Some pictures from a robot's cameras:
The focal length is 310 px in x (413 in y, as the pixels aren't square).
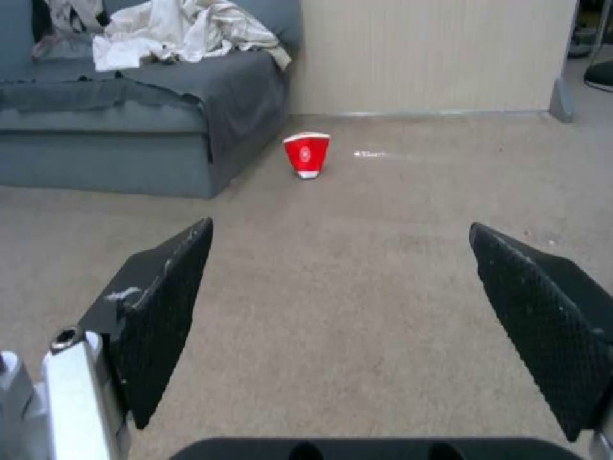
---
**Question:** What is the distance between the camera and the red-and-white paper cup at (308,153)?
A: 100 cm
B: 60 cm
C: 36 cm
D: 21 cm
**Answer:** A

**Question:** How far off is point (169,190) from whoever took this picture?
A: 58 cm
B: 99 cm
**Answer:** B

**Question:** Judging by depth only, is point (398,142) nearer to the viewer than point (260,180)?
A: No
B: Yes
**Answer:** A

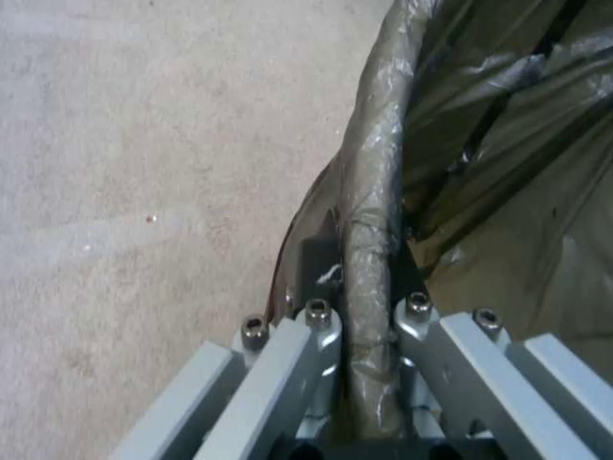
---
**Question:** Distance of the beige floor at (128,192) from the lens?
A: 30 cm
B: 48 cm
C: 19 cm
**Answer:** B

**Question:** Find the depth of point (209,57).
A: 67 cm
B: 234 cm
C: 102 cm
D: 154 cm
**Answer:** A

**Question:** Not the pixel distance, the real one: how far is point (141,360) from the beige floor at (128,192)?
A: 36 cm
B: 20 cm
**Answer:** B

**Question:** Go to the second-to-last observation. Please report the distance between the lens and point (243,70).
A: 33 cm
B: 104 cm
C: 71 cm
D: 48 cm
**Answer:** B

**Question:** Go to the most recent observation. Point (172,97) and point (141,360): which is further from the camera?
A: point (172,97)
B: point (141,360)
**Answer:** A

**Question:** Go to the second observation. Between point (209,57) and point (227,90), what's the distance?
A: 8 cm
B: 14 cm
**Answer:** A

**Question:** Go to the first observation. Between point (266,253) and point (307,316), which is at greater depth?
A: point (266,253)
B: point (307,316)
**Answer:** A

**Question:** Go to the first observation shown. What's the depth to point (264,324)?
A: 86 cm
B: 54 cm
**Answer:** B

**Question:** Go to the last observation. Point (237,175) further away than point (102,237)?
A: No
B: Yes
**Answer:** B

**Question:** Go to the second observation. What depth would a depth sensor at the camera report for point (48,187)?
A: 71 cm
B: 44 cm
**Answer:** B

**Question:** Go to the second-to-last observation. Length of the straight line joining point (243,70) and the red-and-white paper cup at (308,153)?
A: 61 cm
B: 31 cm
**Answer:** B

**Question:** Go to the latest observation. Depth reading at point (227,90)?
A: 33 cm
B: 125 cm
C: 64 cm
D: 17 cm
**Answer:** C

